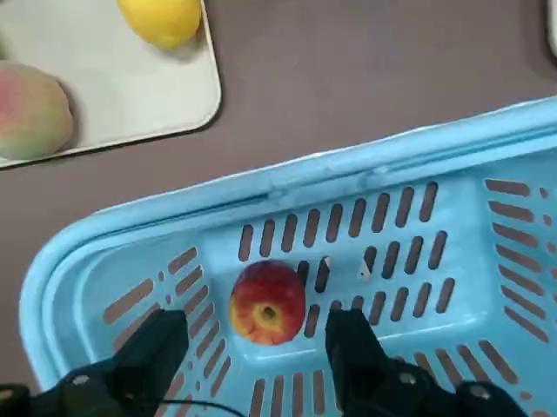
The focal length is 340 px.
Q: How wide must the gripper open to fit around the red apple at (266, 301) (mm)? Tell me briefly.
A: Around 62 mm across.
